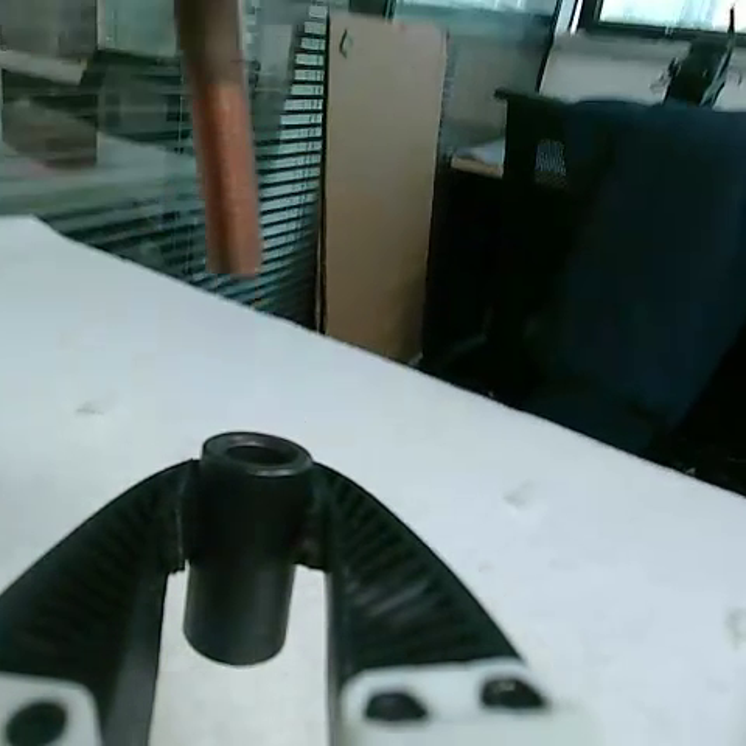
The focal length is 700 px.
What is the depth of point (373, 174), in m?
1.298
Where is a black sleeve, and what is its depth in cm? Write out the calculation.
Pixel: (247, 536)
Opposite edges: (253, 432), (253, 664)
Apparent span = 664 - 432 = 232 px
True span ≈ 4.2 cm
Distance from the camera = focal length · true span / apparent span = 700 · 4.2 / 232 = 12.7 cm
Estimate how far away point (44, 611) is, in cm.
9.0
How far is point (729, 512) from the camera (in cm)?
38.3
